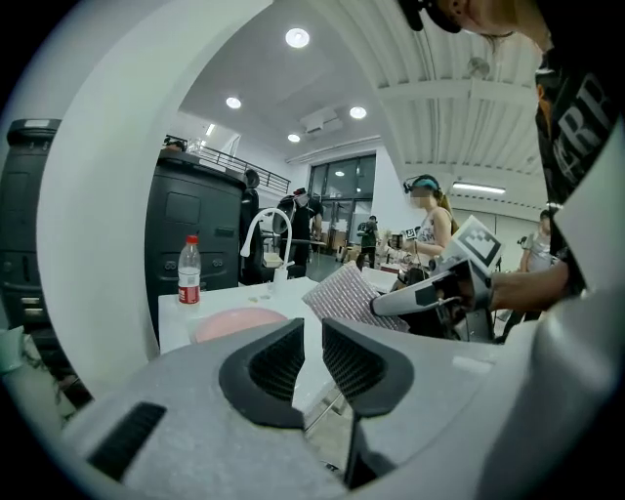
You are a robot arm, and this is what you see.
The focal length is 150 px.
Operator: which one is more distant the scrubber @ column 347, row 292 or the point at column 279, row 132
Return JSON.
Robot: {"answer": "point at column 279, row 132"}
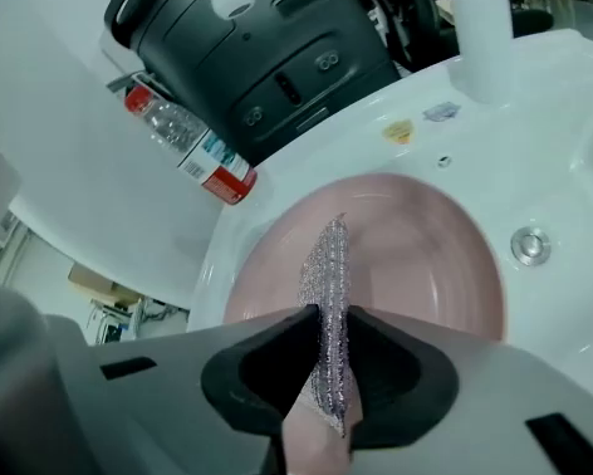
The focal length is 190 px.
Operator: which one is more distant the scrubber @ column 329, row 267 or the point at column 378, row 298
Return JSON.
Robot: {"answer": "point at column 378, row 298"}
